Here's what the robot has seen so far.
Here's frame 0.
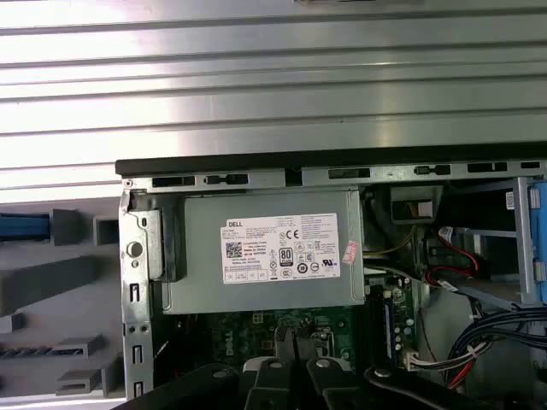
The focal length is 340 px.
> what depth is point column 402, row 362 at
Point column 402, row 362 sits about 34.2 cm away.
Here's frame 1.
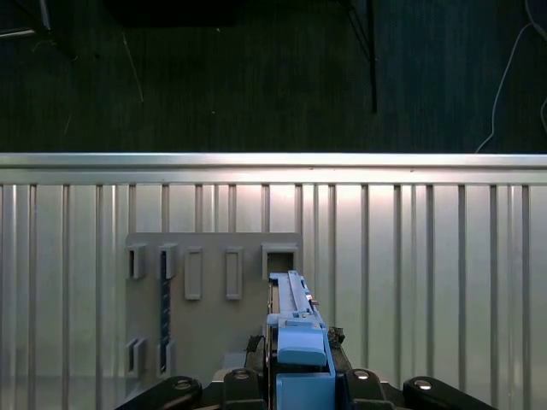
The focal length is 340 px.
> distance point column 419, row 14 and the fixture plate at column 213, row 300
My estimate is 134.1 cm.
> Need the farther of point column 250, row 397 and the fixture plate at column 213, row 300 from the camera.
The fixture plate at column 213, row 300 is more distant.
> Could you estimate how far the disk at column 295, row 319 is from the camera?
Depth: 14.7 cm.
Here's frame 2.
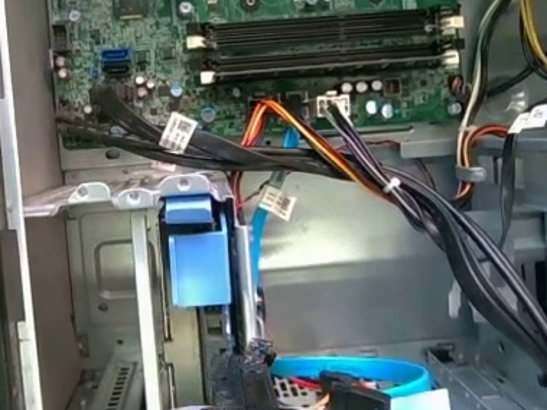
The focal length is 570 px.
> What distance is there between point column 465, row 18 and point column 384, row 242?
Looks like 14.9 cm.
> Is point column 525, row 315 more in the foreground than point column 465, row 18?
Yep
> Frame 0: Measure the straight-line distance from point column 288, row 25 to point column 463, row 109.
I'd say 22.3 cm.
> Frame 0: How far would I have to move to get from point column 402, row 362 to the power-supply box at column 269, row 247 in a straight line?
Best guess: 22.2 cm.
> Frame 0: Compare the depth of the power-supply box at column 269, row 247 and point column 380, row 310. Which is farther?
Point column 380, row 310, I'd say.
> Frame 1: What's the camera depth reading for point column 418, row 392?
Around 10.1 cm.
